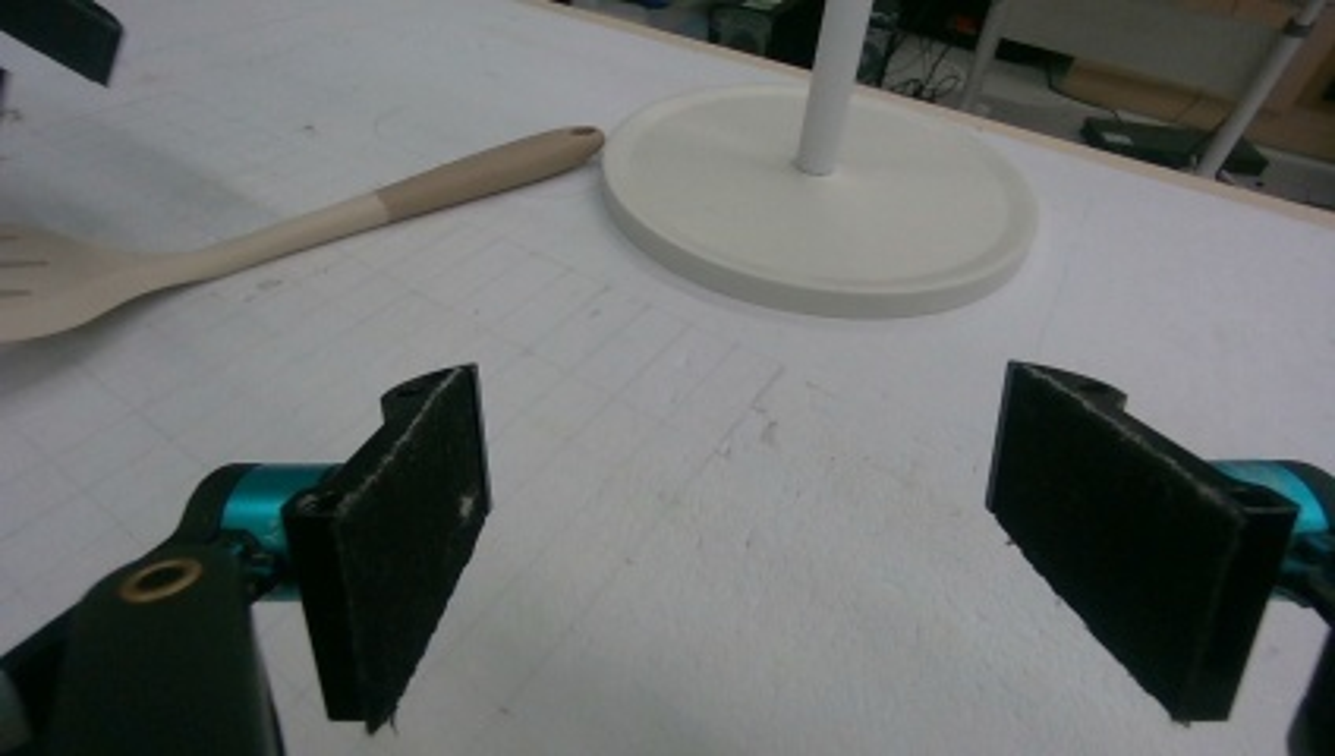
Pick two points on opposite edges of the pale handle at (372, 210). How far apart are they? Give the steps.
Actual size ≈ 20.4 cm
Edge pixels: (146, 285), (604, 135)
Size in the image = sqrt((604 - 146)^2 + (285 - 135)^2) = 482 px
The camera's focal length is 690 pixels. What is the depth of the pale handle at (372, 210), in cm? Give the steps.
Depth = focal length * actual size / size in the image = 690 * 20.4 / 482 = 29.2 cm
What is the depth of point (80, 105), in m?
0.374
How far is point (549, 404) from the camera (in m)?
0.225
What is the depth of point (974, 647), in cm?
17.2
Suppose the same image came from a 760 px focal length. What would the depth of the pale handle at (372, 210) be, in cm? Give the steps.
Depth = focal length * actual size / size in the image = 760 * 20.4 / 482 = 32.2 cm
